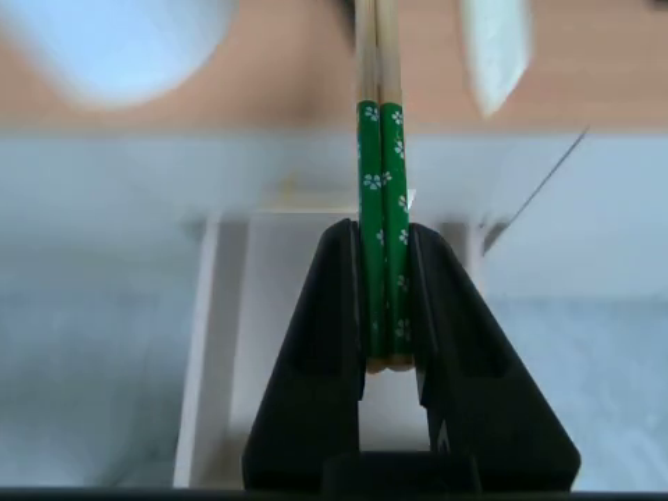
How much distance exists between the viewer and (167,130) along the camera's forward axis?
33.4 cm

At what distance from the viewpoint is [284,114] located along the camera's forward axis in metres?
0.318

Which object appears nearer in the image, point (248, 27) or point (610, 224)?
point (248, 27)

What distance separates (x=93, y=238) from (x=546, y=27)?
626 millimetres

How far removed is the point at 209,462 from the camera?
0.560m

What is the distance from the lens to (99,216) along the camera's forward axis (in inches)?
22.56

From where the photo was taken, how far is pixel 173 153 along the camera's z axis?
15.84 inches

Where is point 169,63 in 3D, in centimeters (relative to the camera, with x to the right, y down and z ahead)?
(-11.1, -12.6, 30.8)

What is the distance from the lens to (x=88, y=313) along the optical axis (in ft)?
3.569

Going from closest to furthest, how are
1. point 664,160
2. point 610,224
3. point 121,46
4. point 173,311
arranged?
point 121,46, point 664,160, point 610,224, point 173,311

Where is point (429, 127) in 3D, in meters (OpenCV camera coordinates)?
(0.067, -0.086, 0.316)

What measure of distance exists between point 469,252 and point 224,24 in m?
0.364

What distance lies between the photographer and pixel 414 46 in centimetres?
32.7

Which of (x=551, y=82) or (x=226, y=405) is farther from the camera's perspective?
(x=226, y=405)

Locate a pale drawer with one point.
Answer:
[253,304]

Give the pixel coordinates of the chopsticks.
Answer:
(379, 153)

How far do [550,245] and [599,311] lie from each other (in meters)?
0.457

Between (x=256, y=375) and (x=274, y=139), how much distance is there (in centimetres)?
40.6

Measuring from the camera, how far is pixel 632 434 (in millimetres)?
913
